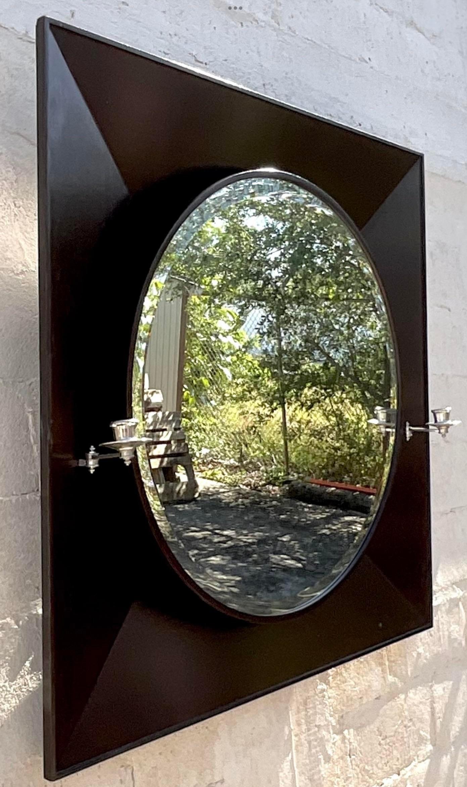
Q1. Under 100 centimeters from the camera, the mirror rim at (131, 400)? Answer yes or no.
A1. No.

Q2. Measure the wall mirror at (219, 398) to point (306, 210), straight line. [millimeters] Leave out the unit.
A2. 343

